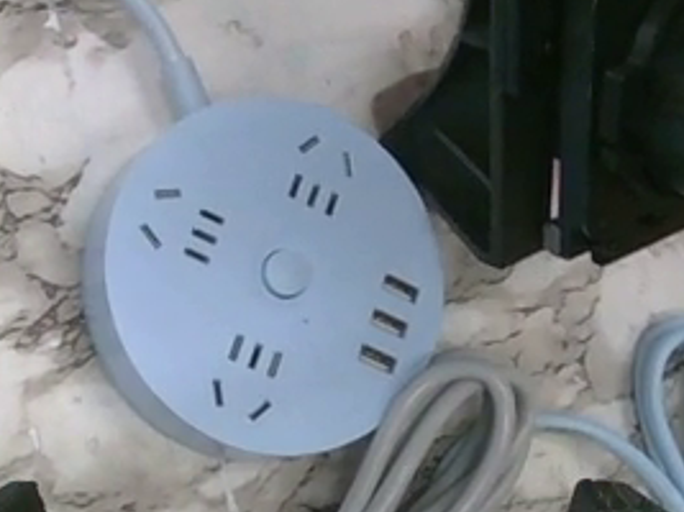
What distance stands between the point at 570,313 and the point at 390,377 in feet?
0.322

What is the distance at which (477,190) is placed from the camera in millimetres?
331

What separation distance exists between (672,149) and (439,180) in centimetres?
9.6

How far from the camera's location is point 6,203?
0.332 meters

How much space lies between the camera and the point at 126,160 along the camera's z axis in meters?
0.349

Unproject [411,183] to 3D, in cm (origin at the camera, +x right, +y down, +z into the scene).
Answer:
(2.2, -2.2, 35.7)

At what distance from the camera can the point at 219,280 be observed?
0.324m

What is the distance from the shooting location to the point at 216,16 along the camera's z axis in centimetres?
37.2

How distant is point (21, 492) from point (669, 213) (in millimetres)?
220

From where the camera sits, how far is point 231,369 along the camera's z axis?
320 millimetres

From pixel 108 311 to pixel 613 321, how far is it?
19.8 centimetres

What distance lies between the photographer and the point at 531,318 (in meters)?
0.401

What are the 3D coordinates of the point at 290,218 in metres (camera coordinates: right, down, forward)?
(-0.015, -0.010, 0.337)

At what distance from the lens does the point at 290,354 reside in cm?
32.9

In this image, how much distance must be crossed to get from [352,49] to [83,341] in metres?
0.138

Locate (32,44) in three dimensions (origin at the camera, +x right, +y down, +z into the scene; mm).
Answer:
(-93, -63, 344)

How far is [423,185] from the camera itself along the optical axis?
0.360m
